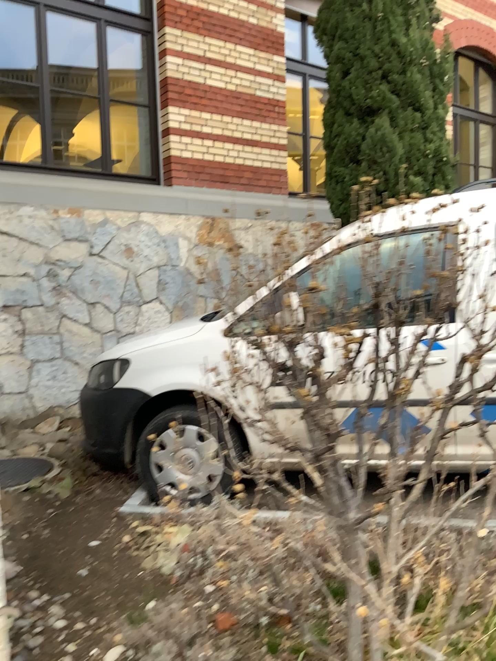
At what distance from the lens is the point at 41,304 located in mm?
4797

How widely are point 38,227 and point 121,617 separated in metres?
3.60

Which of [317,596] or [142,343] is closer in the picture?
[317,596]

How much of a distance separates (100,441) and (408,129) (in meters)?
3.80

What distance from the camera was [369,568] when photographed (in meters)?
1.97

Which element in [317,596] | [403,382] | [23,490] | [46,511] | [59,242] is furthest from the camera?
[59,242]

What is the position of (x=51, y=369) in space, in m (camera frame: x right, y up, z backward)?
(-1.73, -0.41, -4.87)

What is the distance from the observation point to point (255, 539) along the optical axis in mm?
1787

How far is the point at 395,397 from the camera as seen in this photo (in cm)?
141

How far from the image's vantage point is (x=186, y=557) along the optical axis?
7.27ft

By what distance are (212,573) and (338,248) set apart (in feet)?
4.48

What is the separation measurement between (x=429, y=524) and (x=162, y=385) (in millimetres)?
1752

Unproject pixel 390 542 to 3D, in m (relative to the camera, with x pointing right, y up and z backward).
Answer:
(0.38, -0.58, -1.45)

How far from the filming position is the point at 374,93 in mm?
4938

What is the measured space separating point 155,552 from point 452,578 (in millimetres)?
1291

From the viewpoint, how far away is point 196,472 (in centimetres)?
184

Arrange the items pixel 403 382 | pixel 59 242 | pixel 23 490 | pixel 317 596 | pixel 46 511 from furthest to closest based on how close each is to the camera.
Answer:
pixel 59 242, pixel 23 490, pixel 46 511, pixel 317 596, pixel 403 382

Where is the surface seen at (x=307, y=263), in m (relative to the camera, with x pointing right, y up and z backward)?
(0.16, 0.15, -1.42)

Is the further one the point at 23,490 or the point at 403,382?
the point at 23,490

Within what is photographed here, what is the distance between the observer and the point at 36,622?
208 cm

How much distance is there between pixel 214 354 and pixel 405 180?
2.92 metres

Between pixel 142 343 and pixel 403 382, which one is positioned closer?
pixel 403 382

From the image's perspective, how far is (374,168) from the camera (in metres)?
4.90
